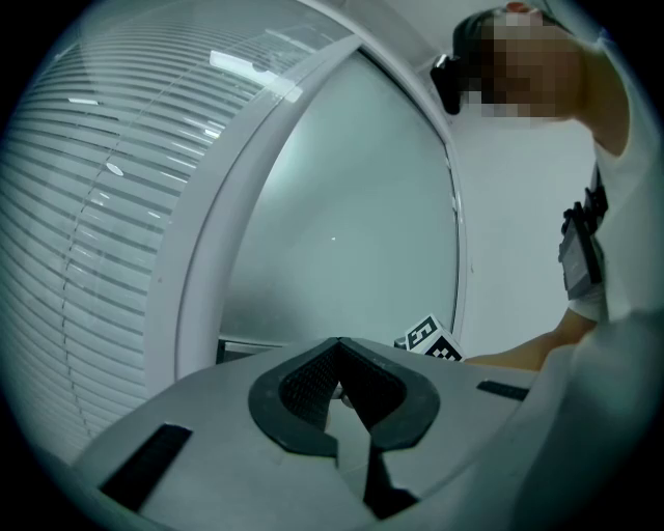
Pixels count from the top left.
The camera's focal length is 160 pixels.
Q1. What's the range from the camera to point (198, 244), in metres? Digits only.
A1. 0.126

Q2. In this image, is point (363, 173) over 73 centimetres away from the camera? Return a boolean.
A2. false

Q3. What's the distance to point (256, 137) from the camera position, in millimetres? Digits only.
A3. 153

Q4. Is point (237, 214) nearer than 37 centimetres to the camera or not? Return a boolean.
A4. true

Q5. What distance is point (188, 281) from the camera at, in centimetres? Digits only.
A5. 12.0

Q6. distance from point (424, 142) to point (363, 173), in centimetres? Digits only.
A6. 68.3

